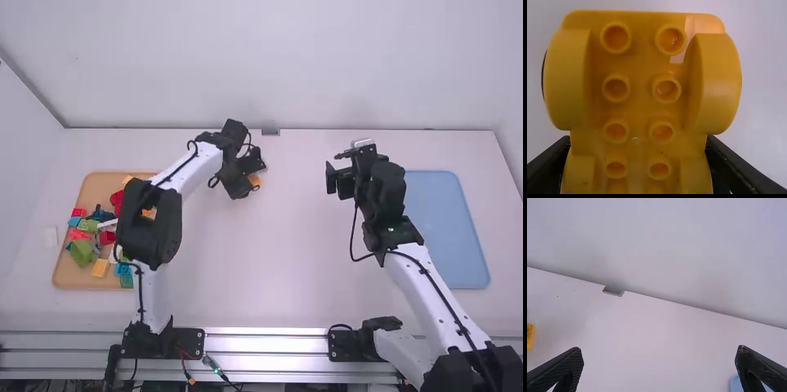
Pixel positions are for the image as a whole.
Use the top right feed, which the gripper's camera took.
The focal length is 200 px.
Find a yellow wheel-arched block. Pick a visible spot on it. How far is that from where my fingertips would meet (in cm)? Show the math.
Where the fingertips would meet: at (636, 146), depth ≈ 9.5 cm
Yellow wheel-arched block: at (636, 72), depth ≈ 6.8 cm
Ahead = object depth - fingertip depth = 6.8 - 9.5 = -2.7 cm
Right of the fingertips ≈ 0.0 cm
Down from the fingertips ≈ -3.5 cm
Total distance = sqrt(ahead^2 + right^2 + down^2) = sqrt((-2.7)^2 + 0.0^2 + (-3.5)^2) = 4.4 cm
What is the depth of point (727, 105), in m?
0.061
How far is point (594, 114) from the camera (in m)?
0.070
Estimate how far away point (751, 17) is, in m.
0.143
